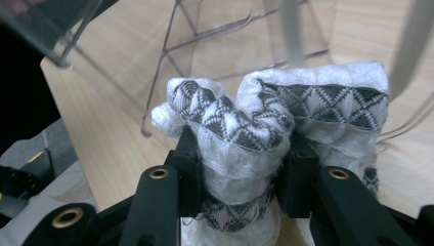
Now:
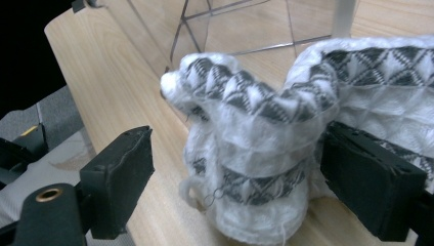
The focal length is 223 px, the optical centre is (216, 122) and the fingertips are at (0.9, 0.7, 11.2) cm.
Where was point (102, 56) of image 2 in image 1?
[95, 90]
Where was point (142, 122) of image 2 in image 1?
[133, 153]
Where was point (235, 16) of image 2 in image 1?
[220, 40]
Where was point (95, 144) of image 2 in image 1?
[89, 177]
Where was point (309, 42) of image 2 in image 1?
[291, 63]
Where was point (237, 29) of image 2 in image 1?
[222, 52]
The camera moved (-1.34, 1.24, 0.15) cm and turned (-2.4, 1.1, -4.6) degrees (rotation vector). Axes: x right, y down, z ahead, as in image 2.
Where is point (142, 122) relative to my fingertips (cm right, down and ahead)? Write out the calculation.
In image 1: (133, 153)
Lens distortion: small
With the camera's turn undone = (133, 153) rotated by (2.4, -1.1, 4.6) degrees = (127, 137)
Disparity in x = 127 - 142 = -15 px
Pixels from centre = 127 - 216 = -89 px
Depth = (focal length × move right - pixels from centre × move ahead) / disparity = (223 × (-1.34) - (-89) × 0.15) / (-15) = (-298.82 - (-13.35)) / (-15) = -285.47 / (-15) = 19.0 cm
Right of the camera = (x - centre x) × depth / focal length = (142 - 216) × 19.0 / 223 = -6.3 cm
Down from the camera = (y - centre y) × depth / focal length = (122 - 122) × 19.0 / 223 = 0.0 cm
Offset = (right, down, depth) - fingertips = (-6.3, 0.0, 19.0) - (0.9, 0.7, 11.2) = (-7.2, -0.7, 7.8) cm
Is that point where the fingertips would close? no
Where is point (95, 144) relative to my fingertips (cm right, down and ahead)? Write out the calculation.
In image 1: (89, 177)
Lens distortion: small, but the point shifts too little to triangulate reliably
Estimated depth ≈ 18.4 cm
Right of the camera = (x - centre x) × depth / focal length = (95 - 216) × 18.4 / 223 = -10.0 cm
Down from the camera = (y - centre y) × depth / focal length = (144 - 122) × 18.4 / 223 = 1.8 cm
Offset = (right, down, depth) - fingertips = (-10.0, 1.8, 18.4) - (0.9, 0.7, 11.2) = (-10.9, 1.1, 7.2) cm
Is that point where the fingertips would close? no
